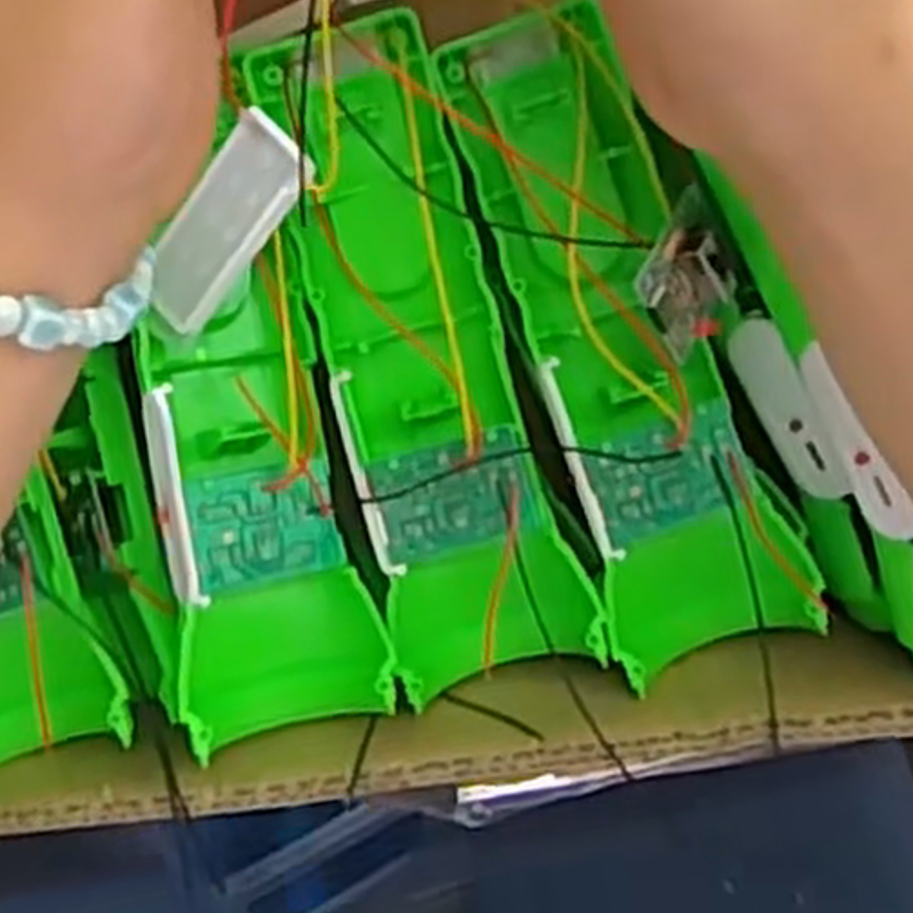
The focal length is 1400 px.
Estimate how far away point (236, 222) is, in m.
0.308
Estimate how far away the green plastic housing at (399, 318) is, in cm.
32.7
